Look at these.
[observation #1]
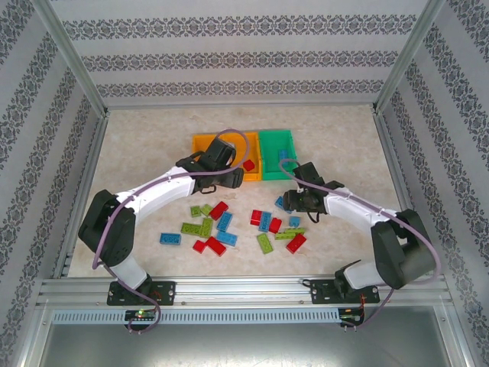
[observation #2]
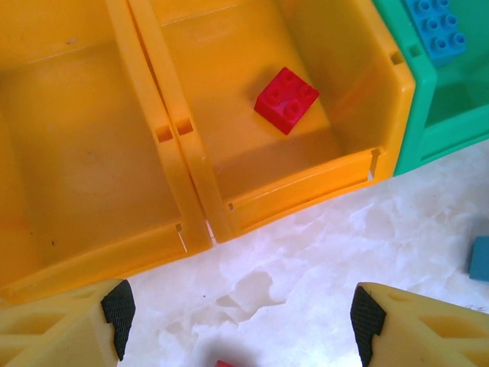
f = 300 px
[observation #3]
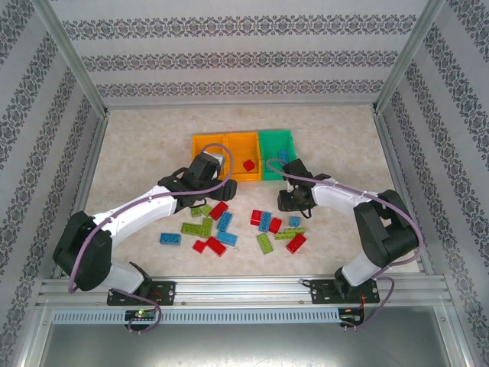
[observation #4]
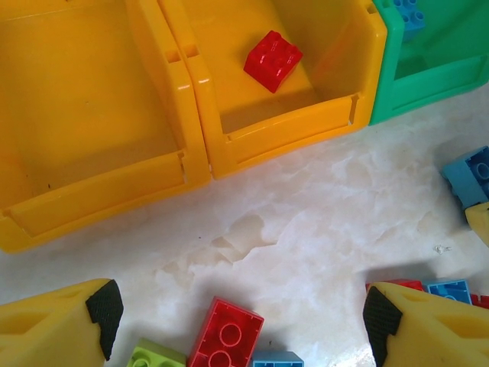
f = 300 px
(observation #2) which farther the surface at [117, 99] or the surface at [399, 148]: the surface at [117, 99]
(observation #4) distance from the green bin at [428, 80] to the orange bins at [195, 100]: 178 mm
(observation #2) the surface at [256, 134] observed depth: 219 mm
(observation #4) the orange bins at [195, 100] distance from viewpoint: 153 mm
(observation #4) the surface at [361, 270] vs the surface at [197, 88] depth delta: 73 mm
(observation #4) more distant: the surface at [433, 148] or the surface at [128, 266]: the surface at [433, 148]
